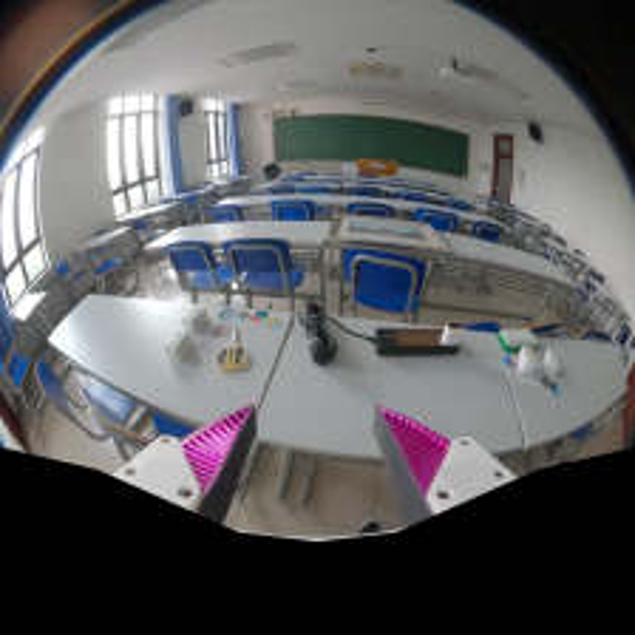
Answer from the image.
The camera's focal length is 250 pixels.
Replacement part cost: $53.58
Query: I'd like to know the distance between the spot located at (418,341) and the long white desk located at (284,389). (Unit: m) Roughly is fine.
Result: Approx. 0.3 m.
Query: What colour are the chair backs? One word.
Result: Blue
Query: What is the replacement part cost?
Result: The replacement part costs $53.58.
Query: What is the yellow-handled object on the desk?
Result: It is a pair of scissors.
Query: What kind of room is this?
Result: A classroom
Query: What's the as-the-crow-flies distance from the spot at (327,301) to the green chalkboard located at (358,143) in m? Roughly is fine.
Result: Approx. 5.6 m.
